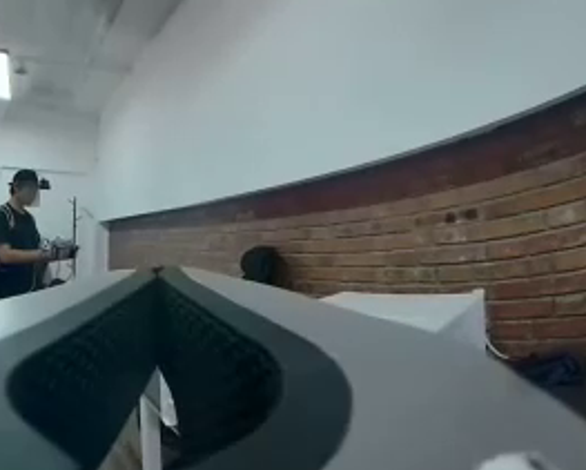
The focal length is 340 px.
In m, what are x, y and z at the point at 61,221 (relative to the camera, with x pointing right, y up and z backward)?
(-3.008, -0.018, -3.871)

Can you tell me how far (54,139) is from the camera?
3.753 meters

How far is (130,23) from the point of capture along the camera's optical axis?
228.8cm

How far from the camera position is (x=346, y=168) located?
1.290m

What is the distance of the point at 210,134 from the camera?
1947 mm

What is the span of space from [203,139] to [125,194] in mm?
1698

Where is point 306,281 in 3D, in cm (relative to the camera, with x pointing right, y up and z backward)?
(6.3, -21.3, -167.7)

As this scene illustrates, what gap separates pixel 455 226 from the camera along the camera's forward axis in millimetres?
1170

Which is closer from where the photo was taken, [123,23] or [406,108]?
[406,108]

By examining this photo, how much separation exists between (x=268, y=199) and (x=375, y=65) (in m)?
0.916

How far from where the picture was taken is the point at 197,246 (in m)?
2.418

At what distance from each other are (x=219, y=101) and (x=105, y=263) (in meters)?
3.464

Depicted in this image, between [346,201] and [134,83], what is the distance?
273.1cm

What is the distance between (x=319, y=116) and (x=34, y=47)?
3075 millimetres

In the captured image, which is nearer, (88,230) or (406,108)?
(406,108)

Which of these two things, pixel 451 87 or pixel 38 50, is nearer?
pixel 451 87

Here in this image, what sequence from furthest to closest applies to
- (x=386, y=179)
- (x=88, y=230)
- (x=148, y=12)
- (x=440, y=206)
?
(x=88, y=230)
(x=148, y=12)
(x=386, y=179)
(x=440, y=206)

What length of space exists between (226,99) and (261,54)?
37.9cm

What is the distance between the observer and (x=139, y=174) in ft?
9.500

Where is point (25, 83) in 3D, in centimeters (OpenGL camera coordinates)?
(-320.4, 167.1, -290.8)

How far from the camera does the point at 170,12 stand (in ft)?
7.435

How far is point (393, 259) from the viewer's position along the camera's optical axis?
1.350 meters

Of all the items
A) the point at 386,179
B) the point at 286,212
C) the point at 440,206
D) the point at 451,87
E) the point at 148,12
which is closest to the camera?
the point at 451,87
